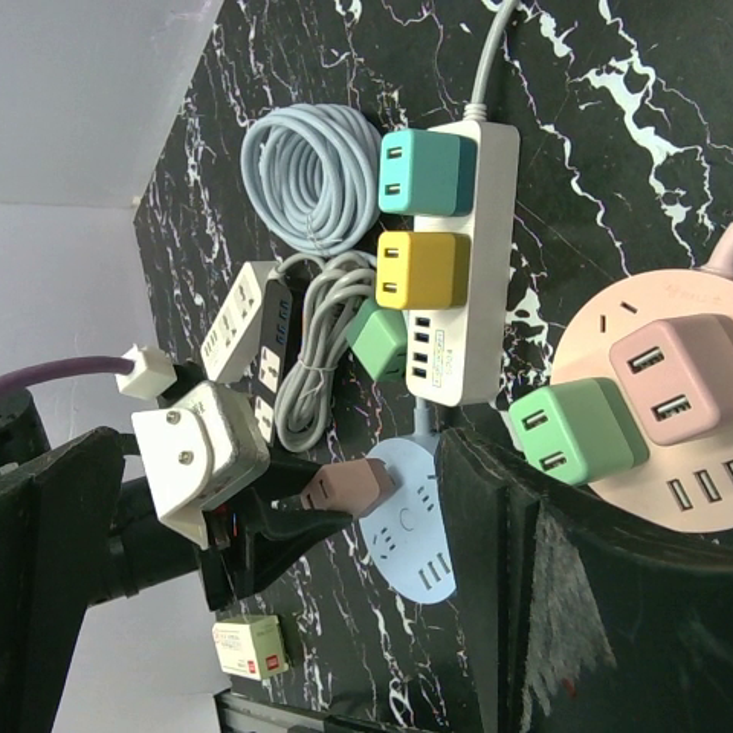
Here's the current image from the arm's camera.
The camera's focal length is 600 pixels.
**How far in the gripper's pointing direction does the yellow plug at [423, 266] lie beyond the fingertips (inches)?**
Something like 6.1 inches.

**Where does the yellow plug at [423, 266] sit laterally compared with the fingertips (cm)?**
6.8 centimetres right to line up with the yellow plug at [423, 266].

